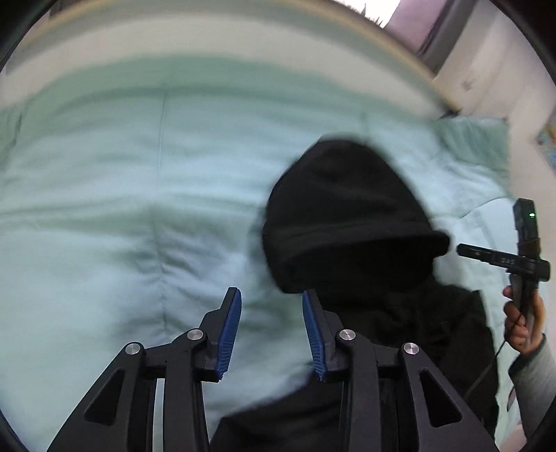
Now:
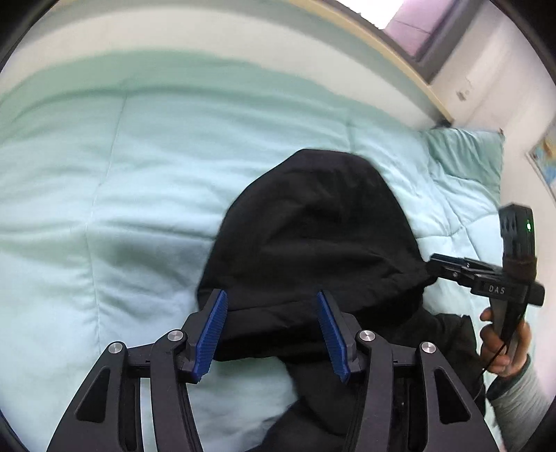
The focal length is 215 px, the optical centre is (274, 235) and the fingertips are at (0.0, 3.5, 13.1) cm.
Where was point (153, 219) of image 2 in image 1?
[211, 193]
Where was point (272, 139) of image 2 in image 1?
[298, 130]
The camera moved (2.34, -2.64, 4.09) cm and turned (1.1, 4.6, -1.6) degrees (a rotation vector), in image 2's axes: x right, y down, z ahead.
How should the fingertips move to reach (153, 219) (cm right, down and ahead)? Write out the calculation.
Same point in image 1: (211, 193)
Lens distortion: too large to triangulate
Depth by eye ≈ 16.8 cm
Right of the camera ≈ -10.7 cm
Down from the camera ≈ -1.5 cm
From the fingertips = (right, down, depth) - fingertips = (-10.7, -1.5, 16.8) - (0.0, 3.5, 13.1) = (-10.7, -5.0, 3.7) cm
Between the fingers? no
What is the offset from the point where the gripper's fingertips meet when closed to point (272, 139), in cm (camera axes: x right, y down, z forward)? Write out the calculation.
Same point in image 1: (298, 130)
Lens distortion: too large to triangulate
Depth by eye ≈ 28.0 cm
Right of the camera ≈ -0.2 cm
Down from the camera ≈ -13.6 cm
From the fingertips = (right, down, depth) - fingertips = (-0.2, -13.6, 28.0) - (0.0, 3.5, 13.1) = (-0.2, -17.1, 14.9) cm
Between the fingers? no
